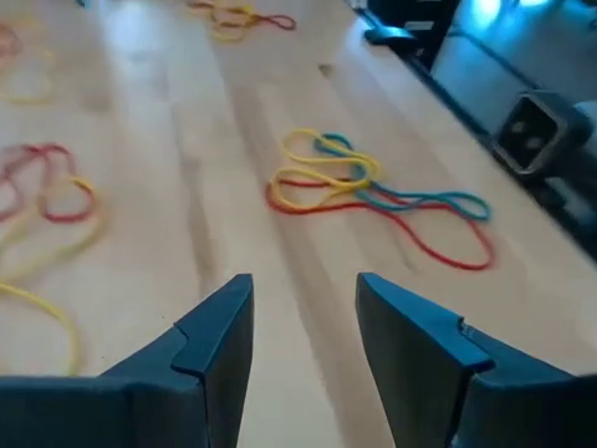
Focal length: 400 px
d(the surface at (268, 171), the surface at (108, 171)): 0.105 metres
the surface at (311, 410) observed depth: 0.172 metres
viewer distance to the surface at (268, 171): 0.274 metres
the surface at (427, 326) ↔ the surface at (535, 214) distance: 0.244 metres
